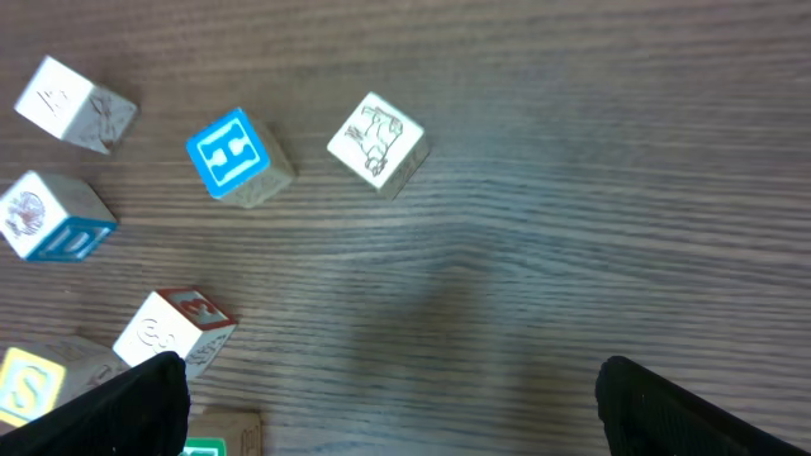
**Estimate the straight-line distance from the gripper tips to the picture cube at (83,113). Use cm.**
19.9 cm

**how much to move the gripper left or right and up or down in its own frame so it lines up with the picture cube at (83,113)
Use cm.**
left: 15.1 cm / up: 4.0 cm

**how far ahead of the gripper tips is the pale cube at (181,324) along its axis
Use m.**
0.065 m

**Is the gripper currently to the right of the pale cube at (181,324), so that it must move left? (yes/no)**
yes

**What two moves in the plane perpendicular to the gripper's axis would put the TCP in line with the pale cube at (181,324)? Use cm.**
left: 9.1 cm / down: 3.7 cm

